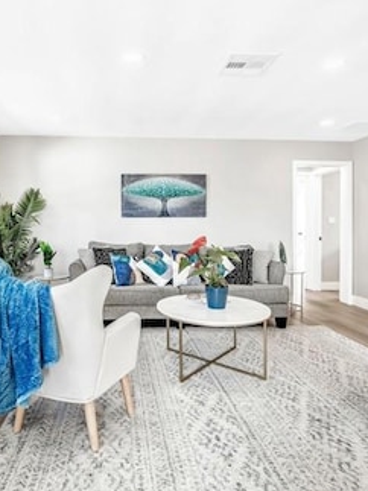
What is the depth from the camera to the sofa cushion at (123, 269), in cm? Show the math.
Opposite edges: (120, 254), (125, 286)
Physical size parallel to the image plane ≈ 38.1 cm
Size in the image = √((125 - 120)² + (286 - 254)²) = 32 px
Focal length ≈ 380 px
Depth = focal length · physical size / size in the image = 380 · 38.1 / 32 = 452.4 cm
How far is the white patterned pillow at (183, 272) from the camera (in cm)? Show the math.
Opposite edges: (183, 253), (179, 286)
Physical size parallel to the image plane ≈ 38.2 cm
Size in the image = √((183 - 179)² + (286 - 253)²) = 33 px
Depth = focal length · physical size / size in the image = 380 · 38.2 / 33 = 439.9 cm
